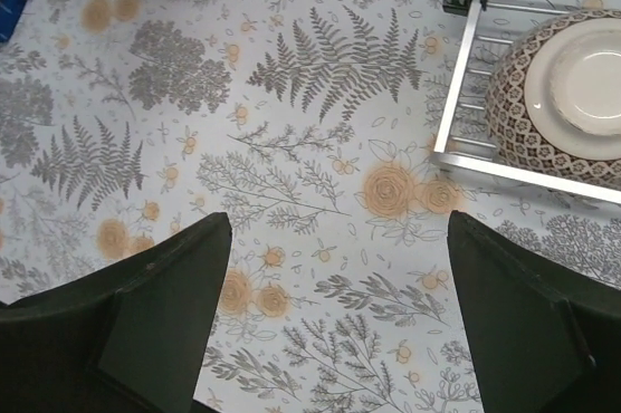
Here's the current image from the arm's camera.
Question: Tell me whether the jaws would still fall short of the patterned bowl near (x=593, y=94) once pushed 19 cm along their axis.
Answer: No.

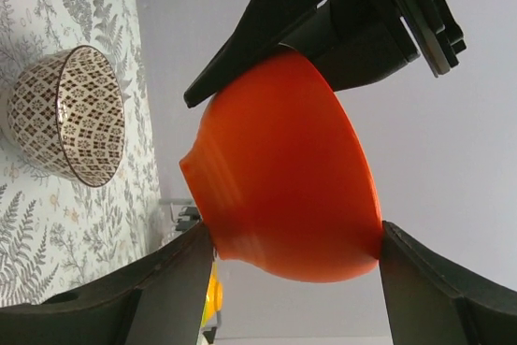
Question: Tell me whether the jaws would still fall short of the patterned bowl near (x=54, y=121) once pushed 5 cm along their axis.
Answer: Yes.

